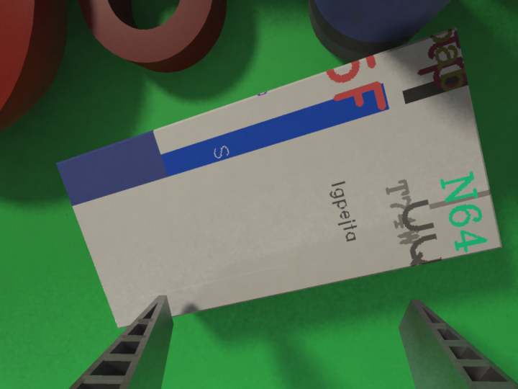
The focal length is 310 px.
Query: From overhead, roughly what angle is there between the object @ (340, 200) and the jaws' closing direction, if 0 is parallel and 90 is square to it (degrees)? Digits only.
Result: 18
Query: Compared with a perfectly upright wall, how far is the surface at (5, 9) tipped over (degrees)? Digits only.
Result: 90
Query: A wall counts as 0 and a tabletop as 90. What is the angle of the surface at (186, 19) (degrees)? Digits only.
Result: 90
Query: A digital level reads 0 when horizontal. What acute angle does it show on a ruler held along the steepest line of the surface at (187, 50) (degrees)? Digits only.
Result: 89
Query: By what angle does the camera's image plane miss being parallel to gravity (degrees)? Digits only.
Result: 77
